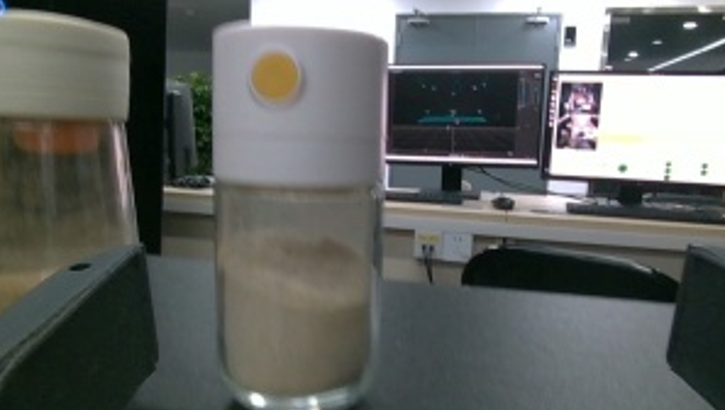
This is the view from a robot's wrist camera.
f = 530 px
> Give the depth of pixel <579, 235> relative to the camera.
Roughly 1.49 meters.
> What distance is the ribbed jar near <47, 154> from the camera at?
Roughly 0.21 meters.
> How far would I have to move to get from the ribbed jar near <47, 154> to pixel <421, 84> in a straight line?
Roughly 1.79 meters.
> Measure how far pixel <416, 84> and pixel <538, 157> are from each other.
Roughly 0.50 meters.
> Which of these is closer to the viewer: pixel <264, 1> or pixel <416, 84>?
Pixel <416, 84>.
